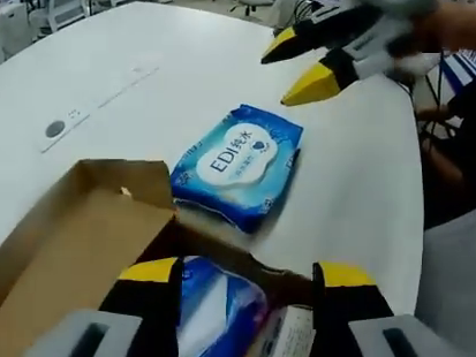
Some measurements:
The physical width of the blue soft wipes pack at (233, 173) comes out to 115 millimeters.
